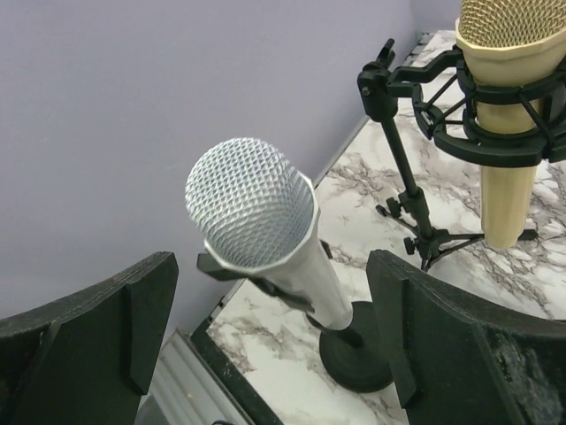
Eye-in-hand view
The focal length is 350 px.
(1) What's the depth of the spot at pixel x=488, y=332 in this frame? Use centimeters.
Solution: 6.2 cm
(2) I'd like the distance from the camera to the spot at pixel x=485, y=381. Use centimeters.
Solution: 6.2 cm
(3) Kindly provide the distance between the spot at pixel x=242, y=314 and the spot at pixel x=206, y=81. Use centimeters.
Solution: 34.7 cm
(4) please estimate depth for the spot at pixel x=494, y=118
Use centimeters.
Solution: 18.0 cm
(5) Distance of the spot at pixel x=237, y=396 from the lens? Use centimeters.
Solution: 48.9 cm
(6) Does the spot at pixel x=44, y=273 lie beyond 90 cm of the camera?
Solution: nope
